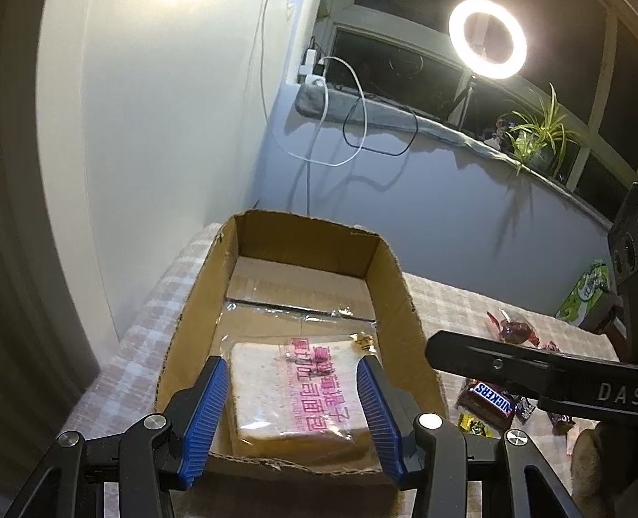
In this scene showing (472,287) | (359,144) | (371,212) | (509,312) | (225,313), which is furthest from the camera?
(472,287)

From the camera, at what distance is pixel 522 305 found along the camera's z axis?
91.6 cm

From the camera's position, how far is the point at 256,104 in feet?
1.682

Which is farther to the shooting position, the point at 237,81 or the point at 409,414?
the point at 237,81

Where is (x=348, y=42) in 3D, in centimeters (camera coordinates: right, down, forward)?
(16.4, -103.3, 118.8)

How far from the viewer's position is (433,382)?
0.188m

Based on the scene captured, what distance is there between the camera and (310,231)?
342mm

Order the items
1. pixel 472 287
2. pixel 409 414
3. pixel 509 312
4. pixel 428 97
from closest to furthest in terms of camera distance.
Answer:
pixel 409 414, pixel 509 312, pixel 472 287, pixel 428 97

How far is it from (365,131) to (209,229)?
0.473 metres

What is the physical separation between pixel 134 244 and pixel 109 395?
0.434 feet

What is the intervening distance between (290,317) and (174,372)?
0.141 m

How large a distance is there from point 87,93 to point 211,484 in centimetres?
25.2

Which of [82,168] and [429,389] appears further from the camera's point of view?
[429,389]

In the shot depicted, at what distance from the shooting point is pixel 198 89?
273 mm

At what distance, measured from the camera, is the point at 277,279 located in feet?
1.070

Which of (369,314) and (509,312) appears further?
(509,312)

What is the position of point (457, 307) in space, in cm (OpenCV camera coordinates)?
(18.8, 6.2, 38.1)

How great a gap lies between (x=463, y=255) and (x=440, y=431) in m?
0.877

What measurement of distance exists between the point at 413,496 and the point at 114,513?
0.202 m

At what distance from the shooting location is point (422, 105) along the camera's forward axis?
4.343 feet

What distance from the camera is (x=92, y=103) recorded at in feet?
0.428

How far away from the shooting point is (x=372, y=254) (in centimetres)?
35.2

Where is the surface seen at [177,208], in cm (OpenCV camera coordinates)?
(-15.7, -6.0, 31.6)
